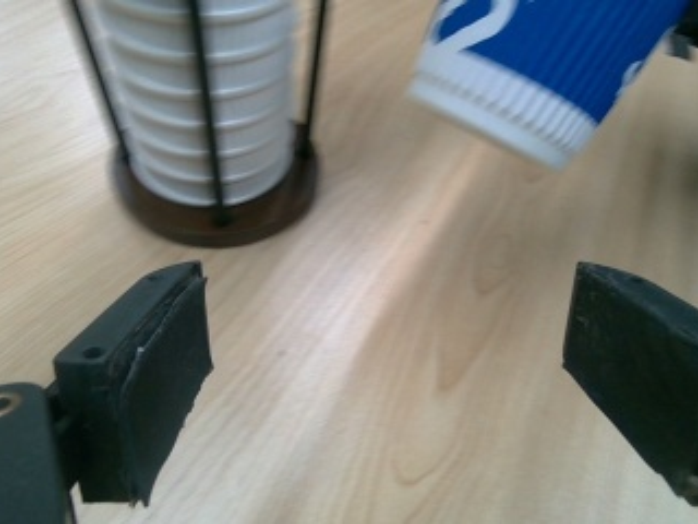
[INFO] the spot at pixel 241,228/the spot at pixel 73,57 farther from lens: the spot at pixel 73,57
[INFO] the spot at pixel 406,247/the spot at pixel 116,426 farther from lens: the spot at pixel 406,247
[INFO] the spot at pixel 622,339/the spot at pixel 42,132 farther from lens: the spot at pixel 42,132
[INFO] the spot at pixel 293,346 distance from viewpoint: 8 inches
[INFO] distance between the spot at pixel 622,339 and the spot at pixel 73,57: 14 inches
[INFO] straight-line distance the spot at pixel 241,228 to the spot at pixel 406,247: 3 inches
